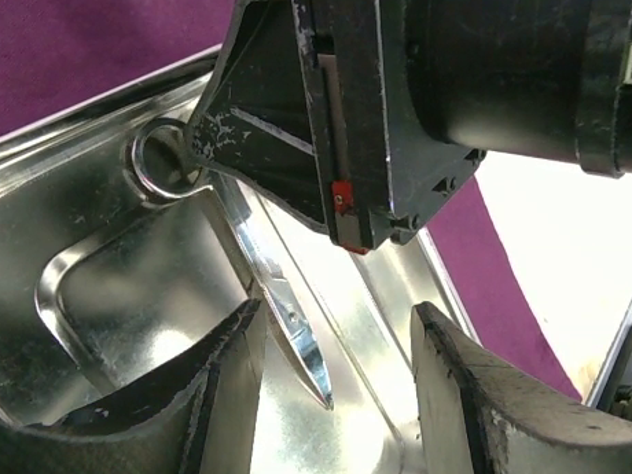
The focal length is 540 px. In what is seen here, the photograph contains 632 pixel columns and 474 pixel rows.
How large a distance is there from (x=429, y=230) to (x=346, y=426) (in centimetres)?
11.4

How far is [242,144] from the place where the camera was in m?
0.17

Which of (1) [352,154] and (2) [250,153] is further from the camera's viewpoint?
(2) [250,153]

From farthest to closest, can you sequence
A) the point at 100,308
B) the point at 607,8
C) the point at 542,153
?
the point at 100,308, the point at 542,153, the point at 607,8

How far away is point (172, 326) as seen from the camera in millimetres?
193

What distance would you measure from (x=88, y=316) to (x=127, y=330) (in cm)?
1.4

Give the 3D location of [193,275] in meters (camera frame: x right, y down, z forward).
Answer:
(-0.045, 0.014, 0.201)

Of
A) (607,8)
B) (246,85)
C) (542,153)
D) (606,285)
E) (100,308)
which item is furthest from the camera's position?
(606,285)

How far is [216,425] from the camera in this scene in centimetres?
9.2

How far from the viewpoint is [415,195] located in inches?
4.74

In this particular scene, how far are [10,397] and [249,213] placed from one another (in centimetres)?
10.4

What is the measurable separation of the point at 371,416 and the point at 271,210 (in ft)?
0.35

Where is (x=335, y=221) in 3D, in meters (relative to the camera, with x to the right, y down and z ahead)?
(0.005, -0.004, 0.128)

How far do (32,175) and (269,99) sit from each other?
79mm

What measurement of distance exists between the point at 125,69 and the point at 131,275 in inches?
2.88

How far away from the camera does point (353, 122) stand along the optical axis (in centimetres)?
10.8

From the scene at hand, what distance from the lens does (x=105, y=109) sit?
0.489 ft

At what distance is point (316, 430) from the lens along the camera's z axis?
0.23 metres

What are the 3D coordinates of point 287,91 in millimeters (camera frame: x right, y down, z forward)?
(-8, -40, 149)

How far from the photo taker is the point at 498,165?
357mm

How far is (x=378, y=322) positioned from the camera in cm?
26.0

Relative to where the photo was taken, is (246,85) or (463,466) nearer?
(463,466)

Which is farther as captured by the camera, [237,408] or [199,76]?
[199,76]
